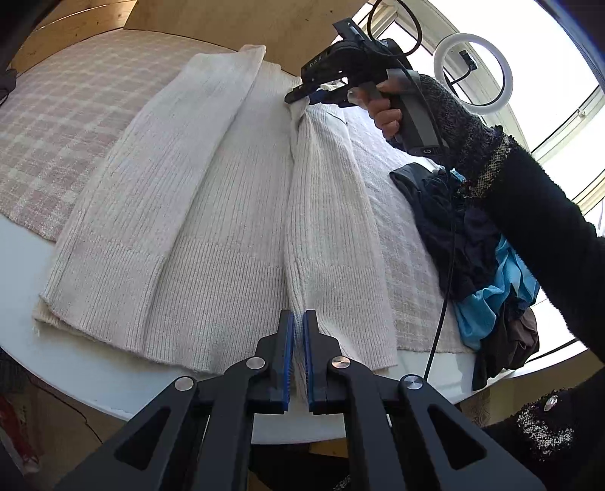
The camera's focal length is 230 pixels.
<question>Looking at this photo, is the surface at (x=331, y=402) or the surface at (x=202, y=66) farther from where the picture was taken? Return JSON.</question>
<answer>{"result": "surface at (x=202, y=66)"}</answer>
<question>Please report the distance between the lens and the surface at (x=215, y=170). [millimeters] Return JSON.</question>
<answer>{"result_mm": 162}</answer>
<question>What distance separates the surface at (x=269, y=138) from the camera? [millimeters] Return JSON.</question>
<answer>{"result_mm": 218}</answer>
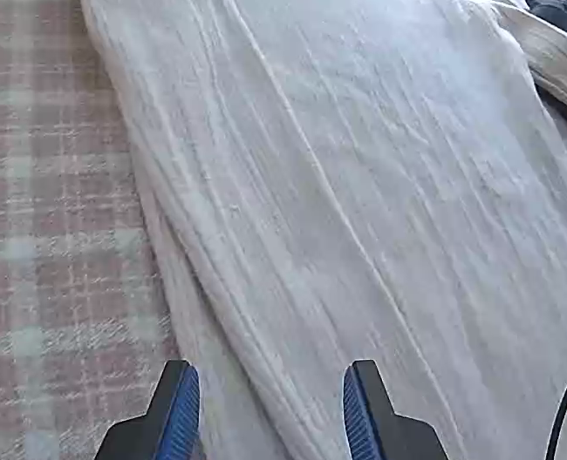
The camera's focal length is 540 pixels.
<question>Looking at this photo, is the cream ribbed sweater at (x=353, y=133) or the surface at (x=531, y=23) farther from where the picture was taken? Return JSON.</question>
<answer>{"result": "surface at (x=531, y=23)"}</answer>
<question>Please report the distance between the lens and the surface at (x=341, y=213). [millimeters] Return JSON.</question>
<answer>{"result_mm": 240}</answer>
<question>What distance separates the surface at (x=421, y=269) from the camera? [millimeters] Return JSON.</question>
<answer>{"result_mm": 241}</answer>
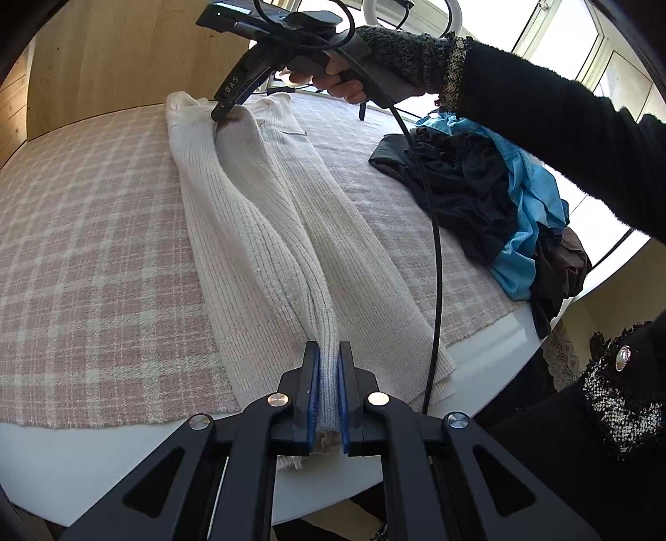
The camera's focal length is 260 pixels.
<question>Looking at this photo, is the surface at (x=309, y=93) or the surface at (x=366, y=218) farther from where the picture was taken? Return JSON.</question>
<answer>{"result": "surface at (x=309, y=93)"}</answer>
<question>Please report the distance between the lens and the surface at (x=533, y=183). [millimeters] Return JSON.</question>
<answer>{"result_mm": 312}</answer>
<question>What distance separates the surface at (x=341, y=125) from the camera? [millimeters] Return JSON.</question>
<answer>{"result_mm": 442}</answer>
